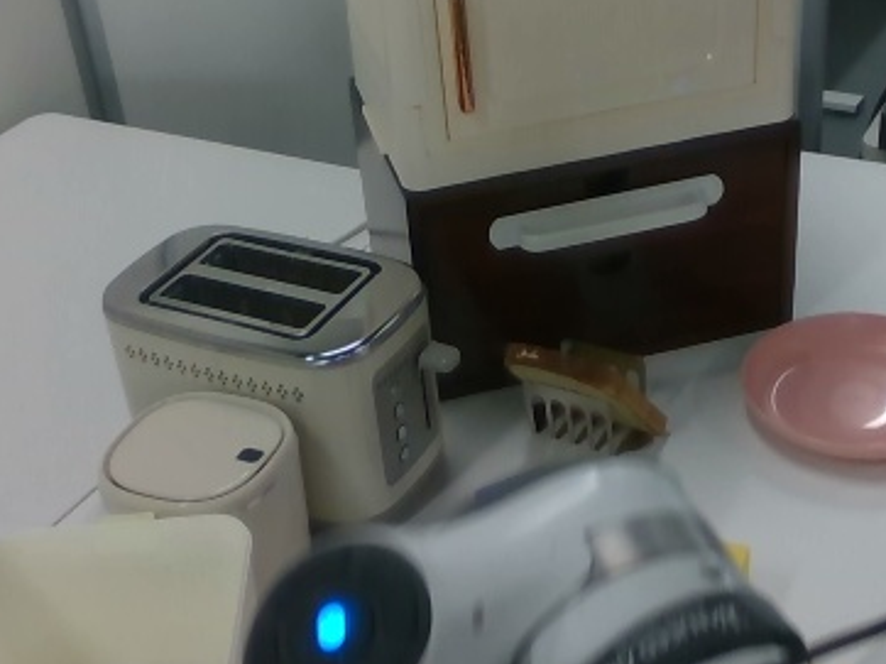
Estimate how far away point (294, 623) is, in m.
0.487
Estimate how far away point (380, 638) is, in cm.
47.2
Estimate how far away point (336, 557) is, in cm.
49.6
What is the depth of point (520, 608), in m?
0.493
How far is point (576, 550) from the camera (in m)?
0.507
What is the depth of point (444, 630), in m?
0.473
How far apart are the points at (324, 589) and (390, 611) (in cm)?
2.7
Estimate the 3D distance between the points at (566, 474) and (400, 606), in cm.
9.0
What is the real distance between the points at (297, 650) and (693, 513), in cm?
15.0
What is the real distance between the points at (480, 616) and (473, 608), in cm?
0.4
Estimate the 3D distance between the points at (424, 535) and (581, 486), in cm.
6.1
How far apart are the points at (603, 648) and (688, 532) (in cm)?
5.6
